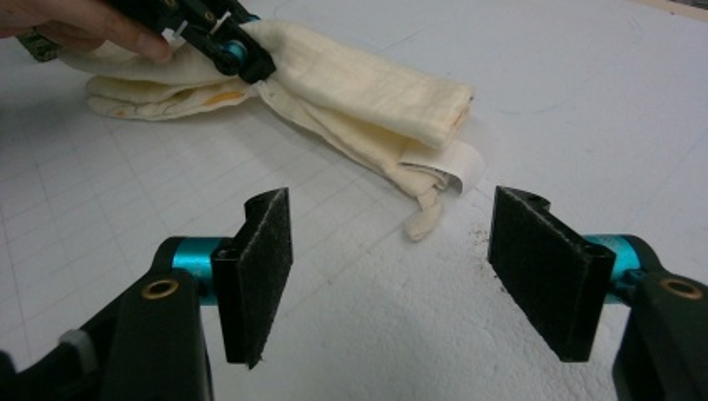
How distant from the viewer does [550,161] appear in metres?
0.204

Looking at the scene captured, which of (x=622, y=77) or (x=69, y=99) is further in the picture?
(x=69, y=99)

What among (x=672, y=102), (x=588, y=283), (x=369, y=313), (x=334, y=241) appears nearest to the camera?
(x=588, y=283)

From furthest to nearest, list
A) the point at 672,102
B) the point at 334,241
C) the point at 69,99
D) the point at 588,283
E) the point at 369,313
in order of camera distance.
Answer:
the point at 69,99
the point at 672,102
the point at 334,241
the point at 369,313
the point at 588,283

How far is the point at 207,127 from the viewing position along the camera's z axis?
25.0 centimetres

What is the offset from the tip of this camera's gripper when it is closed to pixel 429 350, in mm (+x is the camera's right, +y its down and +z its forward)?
(22, 52, 34)

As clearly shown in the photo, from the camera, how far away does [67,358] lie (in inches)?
2.23

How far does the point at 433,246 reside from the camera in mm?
176

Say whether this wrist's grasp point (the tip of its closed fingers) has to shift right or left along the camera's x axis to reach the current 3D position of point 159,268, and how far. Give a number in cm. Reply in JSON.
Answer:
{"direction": "left", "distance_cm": 4.8}

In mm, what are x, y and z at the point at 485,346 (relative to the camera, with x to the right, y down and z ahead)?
(53, 58, 145)

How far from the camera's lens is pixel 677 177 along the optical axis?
0.189 metres

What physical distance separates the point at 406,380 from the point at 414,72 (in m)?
0.160

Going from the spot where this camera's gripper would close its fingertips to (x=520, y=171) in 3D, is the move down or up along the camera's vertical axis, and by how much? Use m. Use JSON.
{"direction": "up", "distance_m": 0.025}

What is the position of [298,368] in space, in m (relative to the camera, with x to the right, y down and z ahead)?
(-0.022, 0.067, 0.146)

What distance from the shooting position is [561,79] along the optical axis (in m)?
0.249

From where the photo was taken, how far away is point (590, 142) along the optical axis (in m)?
0.210

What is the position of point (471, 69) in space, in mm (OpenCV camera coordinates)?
(87, -97, 265)

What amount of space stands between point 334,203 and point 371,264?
0.142ft

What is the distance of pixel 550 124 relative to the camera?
222 millimetres

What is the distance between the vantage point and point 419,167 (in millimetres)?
195

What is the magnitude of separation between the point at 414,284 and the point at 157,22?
0.193 m

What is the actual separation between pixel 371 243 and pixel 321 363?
0.061m

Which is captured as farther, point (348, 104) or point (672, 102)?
point (672, 102)

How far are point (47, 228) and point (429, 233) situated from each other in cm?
21.4

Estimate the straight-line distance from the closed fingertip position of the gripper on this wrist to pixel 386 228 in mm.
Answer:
74

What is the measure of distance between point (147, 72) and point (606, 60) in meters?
0.320

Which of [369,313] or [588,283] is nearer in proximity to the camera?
[588,283]
